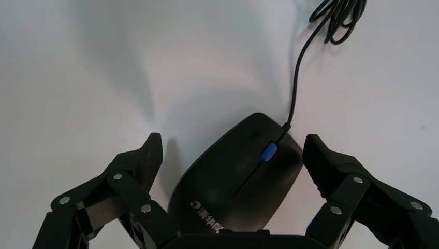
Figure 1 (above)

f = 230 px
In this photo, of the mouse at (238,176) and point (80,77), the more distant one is point (80,77).
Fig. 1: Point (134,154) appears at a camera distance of 11.8 cm.
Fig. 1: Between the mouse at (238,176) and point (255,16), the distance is 13.4 cm.
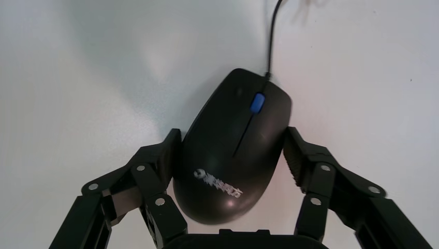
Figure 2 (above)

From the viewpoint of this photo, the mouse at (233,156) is 12.9 cm away.
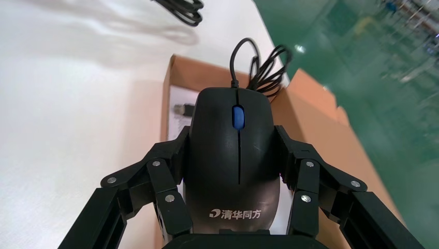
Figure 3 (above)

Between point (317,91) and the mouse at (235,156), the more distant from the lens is point (317,91).
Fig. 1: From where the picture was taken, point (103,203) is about 9.3 cm away.
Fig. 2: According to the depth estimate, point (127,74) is 16.0 cm from the camera.
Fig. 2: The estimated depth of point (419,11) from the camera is 18.2 cm.
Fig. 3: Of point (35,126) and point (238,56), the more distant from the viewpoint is point (238,56).
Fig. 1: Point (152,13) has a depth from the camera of 18.3 cm.
